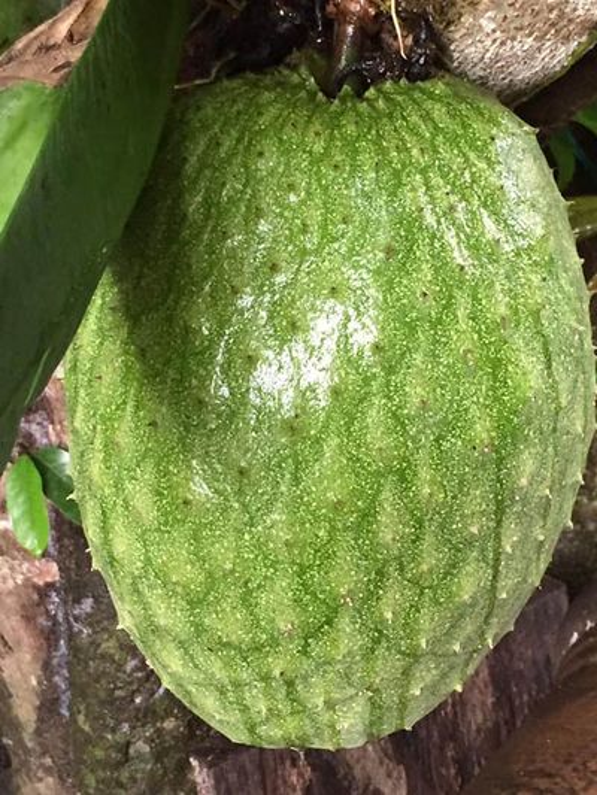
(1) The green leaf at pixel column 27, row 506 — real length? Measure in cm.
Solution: It comes to about 4.3 cm.
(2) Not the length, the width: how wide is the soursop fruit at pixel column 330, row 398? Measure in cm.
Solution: Roughly 16.6 cm.
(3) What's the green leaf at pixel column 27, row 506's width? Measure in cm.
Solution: 1.6 cm
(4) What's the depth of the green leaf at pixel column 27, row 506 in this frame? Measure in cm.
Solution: 73.6 cm from the camera.
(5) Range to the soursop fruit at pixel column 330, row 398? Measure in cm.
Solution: About 53.5 cm.
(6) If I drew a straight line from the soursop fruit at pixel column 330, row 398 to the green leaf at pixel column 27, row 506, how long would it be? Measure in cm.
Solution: 24.1 cm or so.
